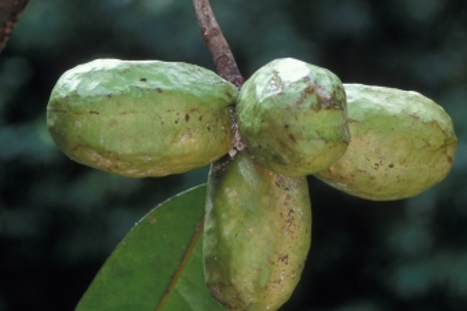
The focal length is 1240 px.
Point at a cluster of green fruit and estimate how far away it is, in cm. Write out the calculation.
Location: (251, 153)
Endpoints: (50, 125), (441, 178)
Size in the image = √((441 − 50)² + (178 − 125)²) = 395 px
Real size ≈ 11.5 cm
Distance from the camera = focal length × real size / size in the image = 1240 × 11.5 / 395 = 36.1 cm
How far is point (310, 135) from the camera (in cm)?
33.6
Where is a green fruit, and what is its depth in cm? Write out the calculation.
Location: (142, 116)
Endpoints: (47, 113), (232, 119)
Size in the image = √((232 − 47)² + (119 − 113)²) = 185 px
Real size ≈ 5.2 cm
Distance from the camera = focal length × real size / size in the image = 1240 × 5.2 / 185 = 34.9 cm
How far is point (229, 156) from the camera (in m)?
0.38
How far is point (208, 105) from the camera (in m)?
0.36
